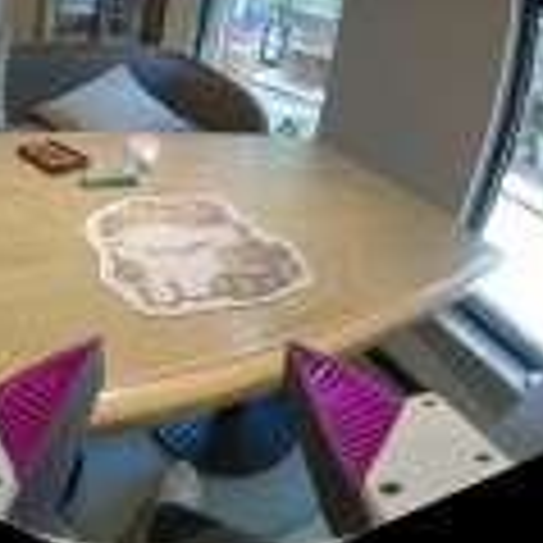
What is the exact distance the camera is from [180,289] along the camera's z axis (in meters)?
0.40

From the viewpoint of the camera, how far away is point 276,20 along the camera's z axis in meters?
1.80

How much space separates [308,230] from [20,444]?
535 millimetres

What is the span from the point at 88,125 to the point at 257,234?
3.370ft

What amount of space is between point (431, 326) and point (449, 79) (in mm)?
830

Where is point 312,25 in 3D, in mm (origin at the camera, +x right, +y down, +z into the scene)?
(242, -1143, 1635)

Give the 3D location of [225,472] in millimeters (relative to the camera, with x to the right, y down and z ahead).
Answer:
(-98, 556, 992)

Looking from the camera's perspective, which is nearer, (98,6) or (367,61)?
(367,61)

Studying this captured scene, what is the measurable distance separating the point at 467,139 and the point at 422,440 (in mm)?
1253

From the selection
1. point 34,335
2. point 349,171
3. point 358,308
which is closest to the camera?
point 34,335

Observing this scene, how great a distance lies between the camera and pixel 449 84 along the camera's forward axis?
3.584 ft

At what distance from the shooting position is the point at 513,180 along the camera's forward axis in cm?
116.3

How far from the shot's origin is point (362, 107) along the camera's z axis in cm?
135.7

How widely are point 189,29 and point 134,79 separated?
891 mm

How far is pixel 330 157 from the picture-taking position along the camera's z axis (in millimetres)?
993

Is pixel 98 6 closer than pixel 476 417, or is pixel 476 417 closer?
pixel 476 417

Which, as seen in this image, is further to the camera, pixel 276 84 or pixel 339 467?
pixel 276 84

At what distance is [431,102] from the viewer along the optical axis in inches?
45.67

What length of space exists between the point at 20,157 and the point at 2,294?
0.37 metres

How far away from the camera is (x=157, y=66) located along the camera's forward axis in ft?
5.13

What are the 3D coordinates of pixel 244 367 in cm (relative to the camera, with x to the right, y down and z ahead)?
(-2.1, 8.4, 34.4)

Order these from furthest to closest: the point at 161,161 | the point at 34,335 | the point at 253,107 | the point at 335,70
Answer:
1. the point at 253,107
2. the point at 335,70
3. the point at 161,161
4. the point at 34,335

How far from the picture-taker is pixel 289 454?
1113mm
